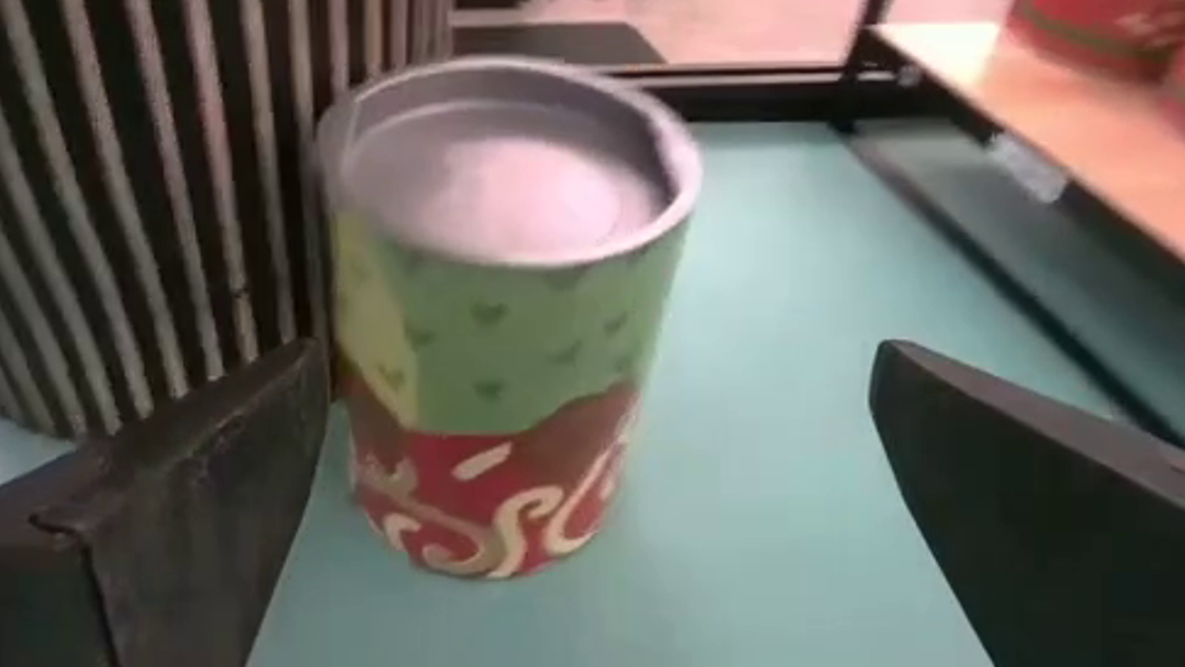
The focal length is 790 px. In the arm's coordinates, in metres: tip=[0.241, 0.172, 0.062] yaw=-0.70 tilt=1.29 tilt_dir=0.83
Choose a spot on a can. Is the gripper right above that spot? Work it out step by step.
Can: at (511, 169)
Where the gripper would land: (538, 619)
Offset right in the picture ≈ -0.015 m
Offset up in the picture ≈ 0.028 m
Picture right, in the arm's axes = (cos(yaw), sin(yaw)) = (cos(-0.70), sin(-0.70)) = (0.765, -0.644)
Picture up, in the arm's axes = (-sin(yaw), cos(yaw)) = (0.644, 0.765)
Move = offset right · picture right + offset up · picture up = -0.015 · (0.765, -0.644) + 0.028 · (0.644, 0.765) = (0.007, 0.031) m
New position = tip + move = (0.241, 0.172) + (0.007, 0.031) = (0.248, 0.203) m
Distance to move = √(0.007² + 0.031²) = 0.032 m
Lined up (within 0.02 m)? 0.032 ≥ 0.02, so no
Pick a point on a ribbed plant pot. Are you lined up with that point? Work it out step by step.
Ribbed plant pot: at (72, 79)
Where the gripper would land: (538, 619)
Offset right in the picture ≈ -0.083 m
Offset up in the picture ≈ 0.033 m
Picture right, in the arm's axes = (cos(yaw), sin(yaw)) = (cos(-0.70), sin(-0.70)) = (0.765, -0.644)
Picture up, in the arm's axes = (-sin(yaw), cos(yaw)) = (0.644, 0.765)
Move = offset right · picture right + offset up · picture up = -0.083 · (0.765, -0.644) + 0.033 · (0.644, 0.765) = (-0.042, 0.079) m
New position = tip + move = (0.241, 0.172) + (-0.042, 0.079) = (0.199, 0.251) m
Distance to move = √((-0.042)² + 0.079²) = 0.089 m
Lined up (within 0.02 m)? 0.089 ≥ 0.02, so no
